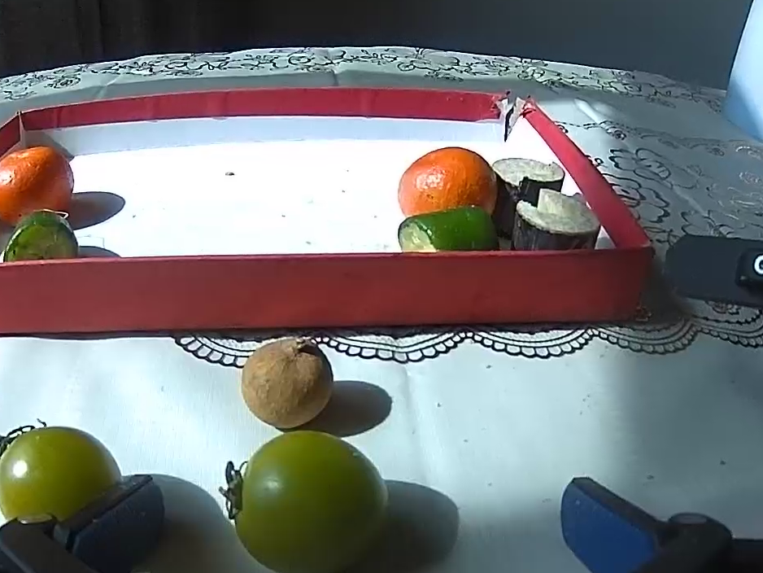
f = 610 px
depth from camera, the larger green tomato at x=310, y=503 vs the red tray at x=257, y=291: closer
Along the image's vertical axis, the smaller green tomato at x=54, y=472 is displaced from the red tray at x=257, y=291 in this direction: down.
The photo shows the smaller green tomato at x=54, y=472, relative to the red tray at x=257, y=291, on the left.
toward the smaller green tomato at x=54, y=472, the camera-relative depth direction for the red tray at x=257, y=291: closer
The way the larger green tomato at x=310, y=503 must go, vertically in the frame, to land at the red tray at x=257, y=291 is up.
Carrying the smaller green tomato at x=54, y=472 to the brown fruit at x=287, y=383 means a horizontal move to the right in the frame.
With respect to the larger green tomato at x=310, y=503, the smaller green tomato at x=54, y=472 is positioned to the left in the frame.
Sliding the brown fruit at x=287, y=383 over to the red tray at x=257, y=291 would move it in the image in this vertical direction: up.
